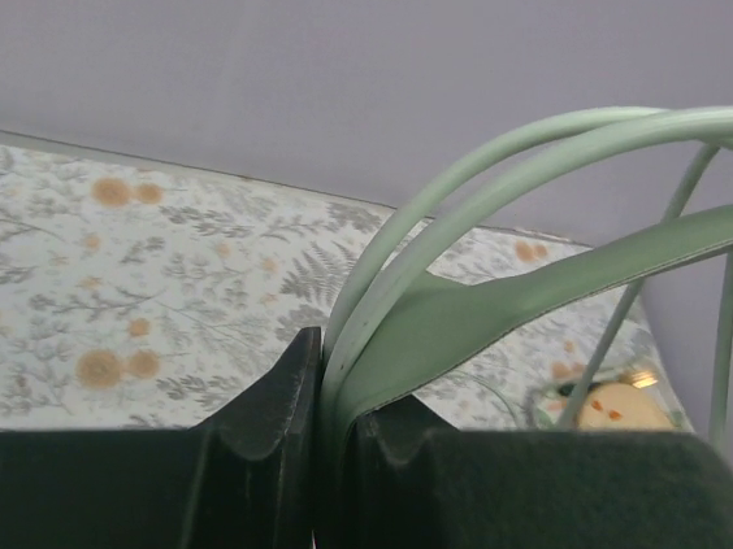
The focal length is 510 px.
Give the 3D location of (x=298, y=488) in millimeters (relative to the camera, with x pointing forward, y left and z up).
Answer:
(78, 11, -33)

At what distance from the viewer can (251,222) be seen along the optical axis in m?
0.622

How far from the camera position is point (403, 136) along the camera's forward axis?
0.636 metres

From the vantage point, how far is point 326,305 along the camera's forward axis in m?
0.620

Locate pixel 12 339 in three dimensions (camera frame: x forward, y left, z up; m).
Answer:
(0.446, 0.326, -0.060)

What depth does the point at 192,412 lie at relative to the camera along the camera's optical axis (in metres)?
0.494

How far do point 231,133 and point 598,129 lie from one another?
54.8 centimetres

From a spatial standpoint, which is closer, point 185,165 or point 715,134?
point 715,134

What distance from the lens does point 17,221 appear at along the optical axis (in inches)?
19.39

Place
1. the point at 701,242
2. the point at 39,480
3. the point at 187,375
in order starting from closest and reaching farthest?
1. the point at 39,480
2. the point at 701,242
3. the point at 187,375

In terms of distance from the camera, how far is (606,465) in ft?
0.109

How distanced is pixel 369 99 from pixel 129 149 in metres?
0.291

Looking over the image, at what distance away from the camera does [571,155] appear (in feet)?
0.344

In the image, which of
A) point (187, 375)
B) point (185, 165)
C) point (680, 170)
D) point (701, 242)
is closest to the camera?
point (701, 242)

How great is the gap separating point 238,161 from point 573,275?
1.933ft

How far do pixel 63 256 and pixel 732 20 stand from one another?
0.723 m

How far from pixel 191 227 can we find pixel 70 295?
0.493 feet

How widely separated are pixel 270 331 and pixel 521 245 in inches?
18.23

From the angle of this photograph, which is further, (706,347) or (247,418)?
(706,347)

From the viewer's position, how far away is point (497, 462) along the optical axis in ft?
0.108

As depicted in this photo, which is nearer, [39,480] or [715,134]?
[39,480]

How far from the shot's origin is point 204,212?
59.7cm

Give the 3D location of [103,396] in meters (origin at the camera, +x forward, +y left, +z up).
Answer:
(0.462, 0.247, -0.115)
